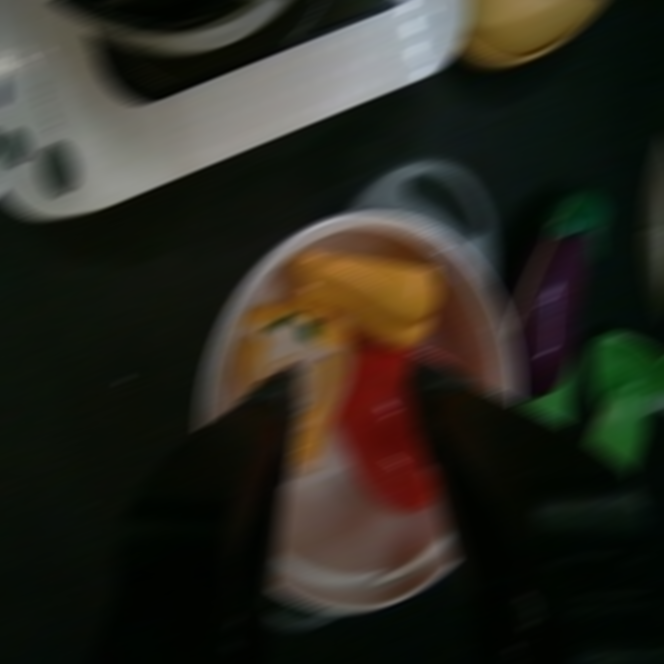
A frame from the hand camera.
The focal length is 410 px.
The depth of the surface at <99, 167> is 6 inches.
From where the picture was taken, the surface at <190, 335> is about 7 inches away.
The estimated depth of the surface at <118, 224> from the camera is 7 inches.
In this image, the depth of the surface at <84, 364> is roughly 7 inches.
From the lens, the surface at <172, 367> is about 7 inches away.
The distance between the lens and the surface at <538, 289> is 8 inches.
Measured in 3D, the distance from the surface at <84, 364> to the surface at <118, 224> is 2 inches.
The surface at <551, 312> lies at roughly 7 inches from the camera.
